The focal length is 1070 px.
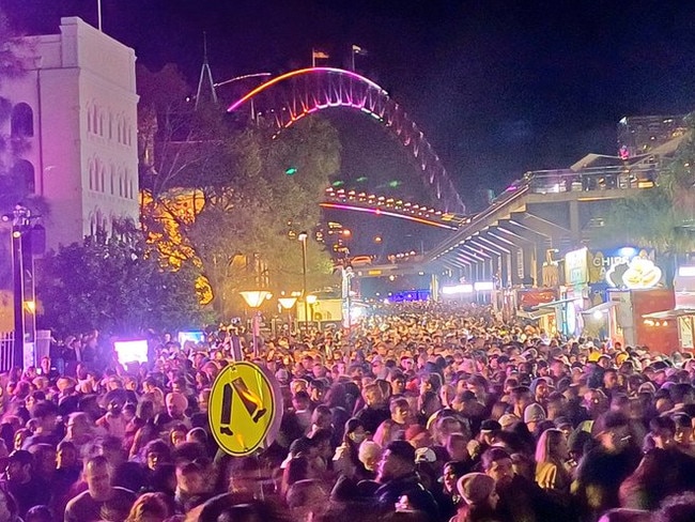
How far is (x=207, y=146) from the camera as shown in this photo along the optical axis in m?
49.0

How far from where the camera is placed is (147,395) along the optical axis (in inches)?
539

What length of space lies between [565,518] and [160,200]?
4526 centimetres

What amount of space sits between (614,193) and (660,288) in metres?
14.6

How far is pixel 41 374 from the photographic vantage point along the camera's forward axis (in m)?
19.3

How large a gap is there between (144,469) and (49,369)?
1409cm

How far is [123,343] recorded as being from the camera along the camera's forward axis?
2661 cm

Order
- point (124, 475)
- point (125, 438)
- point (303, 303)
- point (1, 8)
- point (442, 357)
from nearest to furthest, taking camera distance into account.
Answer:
point (124, 475), point (125, 438), point (442, 357), point (1, 8), point (303, 303)

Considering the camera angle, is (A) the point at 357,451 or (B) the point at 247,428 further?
(A) the point at 357,451

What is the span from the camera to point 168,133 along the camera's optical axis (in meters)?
51.8

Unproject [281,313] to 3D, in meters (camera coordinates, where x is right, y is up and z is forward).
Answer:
(-3.51, -2.83, 57.03)

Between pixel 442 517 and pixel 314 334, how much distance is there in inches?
1058

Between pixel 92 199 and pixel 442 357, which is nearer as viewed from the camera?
pixel 442 357

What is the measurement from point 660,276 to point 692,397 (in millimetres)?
23629

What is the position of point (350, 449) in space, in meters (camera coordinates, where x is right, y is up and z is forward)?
(0.02, -1.62, 9.19)

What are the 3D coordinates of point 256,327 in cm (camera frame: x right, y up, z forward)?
(-201, -147, 2342)

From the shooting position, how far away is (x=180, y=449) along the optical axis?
894 cm

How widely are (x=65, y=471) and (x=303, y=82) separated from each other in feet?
217

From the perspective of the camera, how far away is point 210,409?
23.9 ft

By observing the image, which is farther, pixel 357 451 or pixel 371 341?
pixel 371 341

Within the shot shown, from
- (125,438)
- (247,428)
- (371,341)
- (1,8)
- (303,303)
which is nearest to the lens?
(247,428)

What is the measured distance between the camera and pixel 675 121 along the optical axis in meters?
76.8

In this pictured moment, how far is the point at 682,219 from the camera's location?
39.1 m
